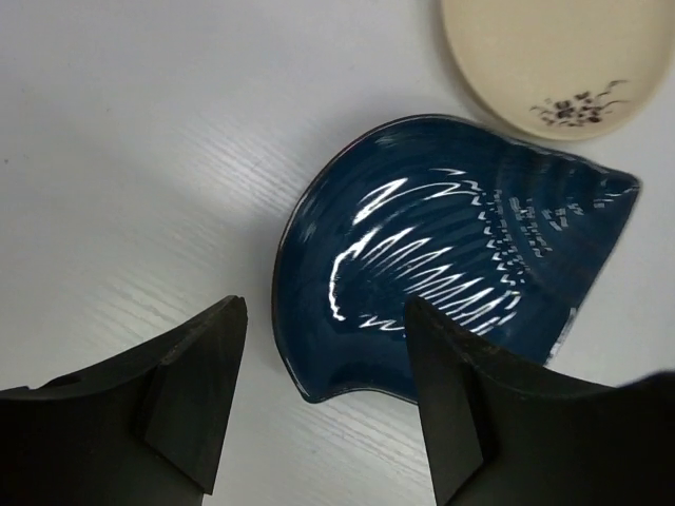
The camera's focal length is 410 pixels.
[request] How far is pixel (7, 351) from where the picture was taken?
[reply] 203 millimeters
[request] Verify: pixel (589, 161) has smaller depth from the camera than pixel (505, 368). (yes/no)
[reply] no
[request] 500 millimeters — is pixel (600, 41) closer than that to the camera? (yes/no)
[reply] yes
[request] Distance of pixel (474, 396) from the lens?
[reply] 76 millimeters
